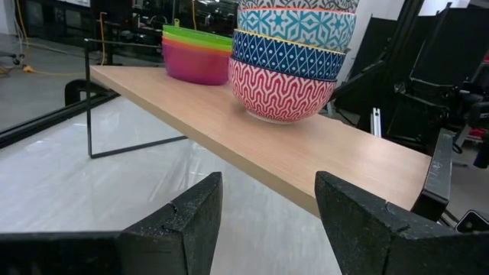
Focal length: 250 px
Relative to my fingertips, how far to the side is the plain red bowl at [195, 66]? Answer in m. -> 0.080 m to the left.
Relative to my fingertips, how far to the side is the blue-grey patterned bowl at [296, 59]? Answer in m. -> 0.031 m to the right.
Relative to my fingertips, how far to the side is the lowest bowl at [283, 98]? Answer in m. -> 0.022 m to the right.
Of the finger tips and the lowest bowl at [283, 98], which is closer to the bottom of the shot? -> The finger tips.
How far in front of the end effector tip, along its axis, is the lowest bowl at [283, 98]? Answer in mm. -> 129 mm.
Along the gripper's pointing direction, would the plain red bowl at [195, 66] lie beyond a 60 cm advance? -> No.
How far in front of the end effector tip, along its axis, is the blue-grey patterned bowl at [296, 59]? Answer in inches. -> 4.9 in.
